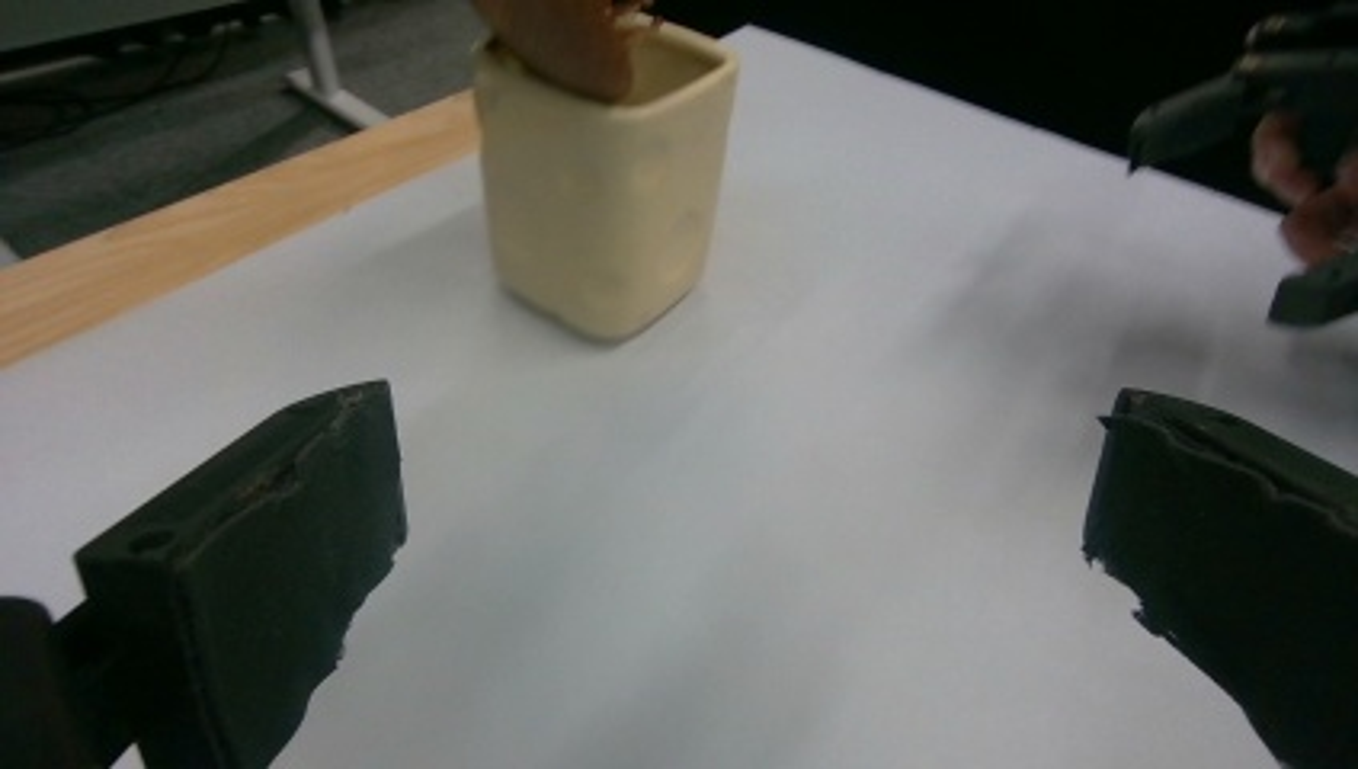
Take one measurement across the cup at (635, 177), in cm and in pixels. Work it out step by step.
True size ≈ 9.7 cm
Edge pixels: (485, 177), (722, 177)
Apparent size = 722 − 485 = 237 px
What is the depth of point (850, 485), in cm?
27.1
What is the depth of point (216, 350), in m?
0.285
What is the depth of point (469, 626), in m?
0.218
